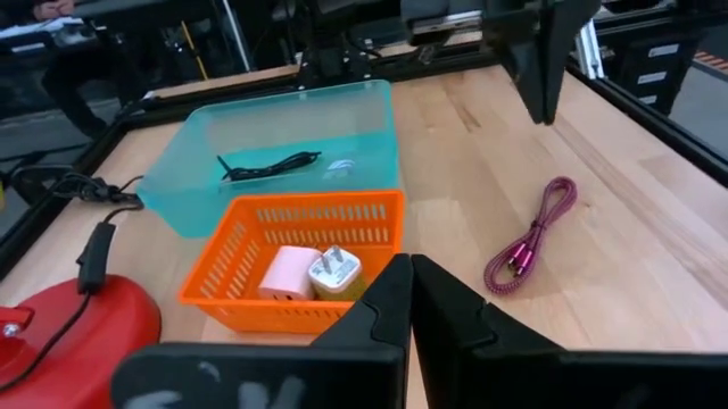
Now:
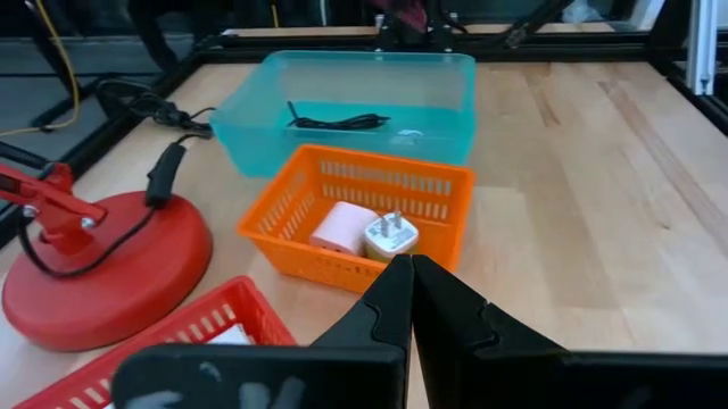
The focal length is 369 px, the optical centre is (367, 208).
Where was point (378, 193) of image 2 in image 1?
[319, 230]
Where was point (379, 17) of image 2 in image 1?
[298, 55]
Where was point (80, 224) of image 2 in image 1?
[3, 333]
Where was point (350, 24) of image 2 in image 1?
[274, 65]
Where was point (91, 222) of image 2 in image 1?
[15, 327]
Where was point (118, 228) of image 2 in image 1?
[52, 325]
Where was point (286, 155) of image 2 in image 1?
[222, 210]
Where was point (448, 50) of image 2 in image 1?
[367, 76]
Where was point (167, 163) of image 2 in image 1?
[96, 244]
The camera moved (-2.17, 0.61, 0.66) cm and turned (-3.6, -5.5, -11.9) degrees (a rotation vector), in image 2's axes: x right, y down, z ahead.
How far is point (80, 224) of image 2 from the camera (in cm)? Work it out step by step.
Same point in image 1: (3, 333)
Lens distortion: small
Corrected for the turn = (3, 333) rotated by (3.6, 5.5, 11.9) degrees = (57, 232)
Disparity in x = 57 - 80 = -23 px
Pixels from centre = 57 - 367 = -310 px
Depth = (focal length * move right - pixels from centre * move ahead) / disparity = (369 * (-2.17) - (-310) * 0.66) / (-23) = (-800.73 - (-204.6)) / (-23) = -596.13 / (-23) = 25.9 cm
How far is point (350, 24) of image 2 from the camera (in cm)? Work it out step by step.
Same point in image 1: (274, 65)
Lens distortion: small
Corrected for the turn = (274, 65) rotated by (3.6, 5.5, 11.9) degrees = (343, 27)
Disparity in x = 343 - 350 = -7 px, too small to triangulate
Depth: about 89.4 cm
